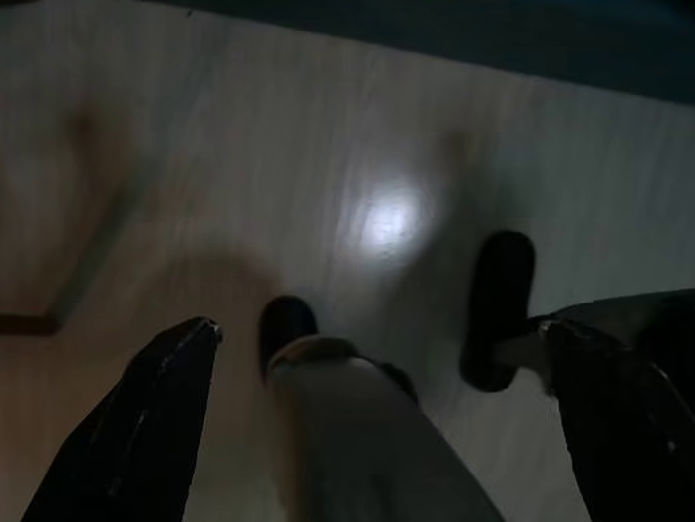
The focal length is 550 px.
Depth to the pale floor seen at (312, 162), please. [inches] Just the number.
24.7
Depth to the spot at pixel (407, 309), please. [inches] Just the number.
25.9
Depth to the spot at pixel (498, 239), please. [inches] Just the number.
26.0
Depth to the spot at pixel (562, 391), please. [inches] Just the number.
4.3
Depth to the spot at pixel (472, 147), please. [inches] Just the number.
25.8
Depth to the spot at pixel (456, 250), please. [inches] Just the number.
26.1
